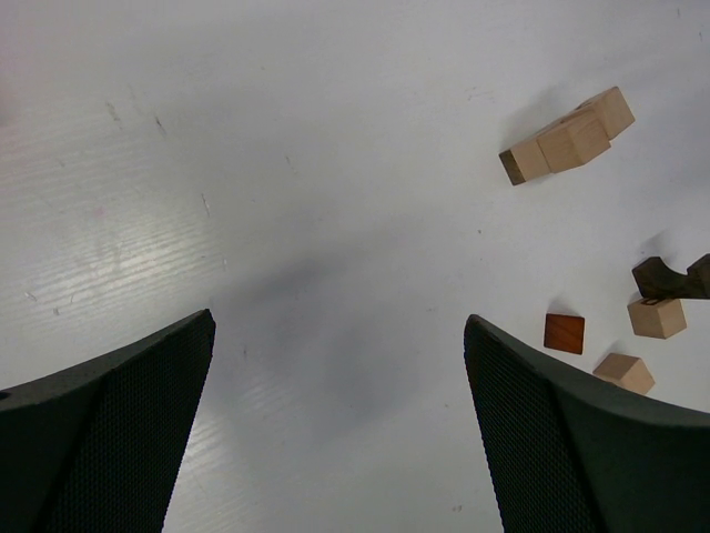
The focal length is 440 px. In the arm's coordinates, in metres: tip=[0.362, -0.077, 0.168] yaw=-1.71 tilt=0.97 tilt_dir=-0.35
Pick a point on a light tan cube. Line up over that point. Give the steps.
Light tan cube: at (625, 371)
Going straight down, the gripper lands at: (277, 307)
Offset right in the picture ≈ 0.294 m
Offset up in the picture ≈ -0.054 m
Picture right, in the arm's axes = (cos(yaw), sin(yaw)) = (cos(-1.71), sin(-1.71)) = (-0.139, -0.990)
Picture up, in the arm's axes = (-sin(yaw), cos(yaw)) = (0.990, -0.139)
Move = offset right · picture right + offset up · picture up = 0.294 · (-0.139, -0.990) + (-0.054) · (0.990, -0.139) = (-0.094, -0.284) m
Goal = tip + move = (0.362, -0.077) + (-0.094, -0.284) = (0.268, -0.361) m
Distance to move = √((-0.094)² + (-0.284)²) = 0.299 m
Lined up already (within 0.02 m)? 0.299 ≥ 0.02, so no
